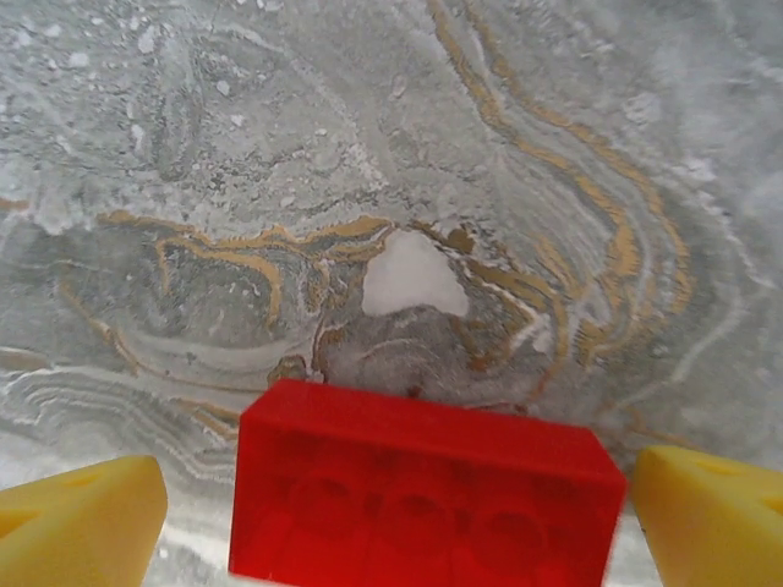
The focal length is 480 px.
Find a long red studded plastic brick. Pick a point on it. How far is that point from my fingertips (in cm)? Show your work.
Where the fingertips would meet: pixel (398, 474), depth ~ 9.3 cm
Long red studded plastic brick: pixel (365, 489), depth ~ 8.2 cm
Ahead = object depth - fingertip depth = 8.2 - 9.3 = -1.1 cm
Right of the fingertips ~ -0.6 cm
Down from the fingertips ~ -0.2 cm
Distance = sqrt(ahead**2 + right**2 + down**2) = sqrt((-1.1)**2 + (-0.6)**2 + (-0.2)**2) = 1.3 cm
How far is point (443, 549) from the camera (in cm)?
8.2
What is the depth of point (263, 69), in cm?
9.4
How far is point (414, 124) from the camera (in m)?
0.093
